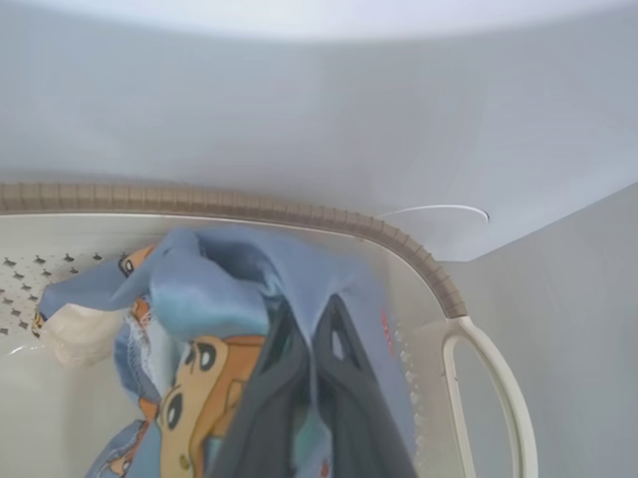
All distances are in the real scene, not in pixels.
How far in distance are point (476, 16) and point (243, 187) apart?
105 millimetres

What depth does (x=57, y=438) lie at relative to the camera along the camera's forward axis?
0.242 meters

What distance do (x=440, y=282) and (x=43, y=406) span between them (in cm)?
24.1

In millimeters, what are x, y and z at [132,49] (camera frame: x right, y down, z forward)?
(-50, -51, 108)

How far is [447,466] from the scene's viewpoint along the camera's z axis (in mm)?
194

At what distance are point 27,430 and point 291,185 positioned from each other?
21.5 cm

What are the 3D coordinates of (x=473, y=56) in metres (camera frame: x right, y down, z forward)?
(0.047, -0.056, 0.122)

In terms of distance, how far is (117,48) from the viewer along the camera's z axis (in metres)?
0.107

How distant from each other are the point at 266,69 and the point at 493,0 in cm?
6.9

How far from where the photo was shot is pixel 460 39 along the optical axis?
0.120m

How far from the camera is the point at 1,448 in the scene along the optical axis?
9.00 inches

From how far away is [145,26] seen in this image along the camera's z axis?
0.106 m

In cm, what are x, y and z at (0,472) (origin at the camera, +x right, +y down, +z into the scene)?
(-17.7, 13.1, 22.5)

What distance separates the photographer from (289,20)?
0.113m

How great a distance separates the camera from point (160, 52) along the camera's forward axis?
111mm

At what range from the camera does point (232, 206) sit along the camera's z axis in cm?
16.8

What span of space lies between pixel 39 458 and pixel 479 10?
0.308 metres
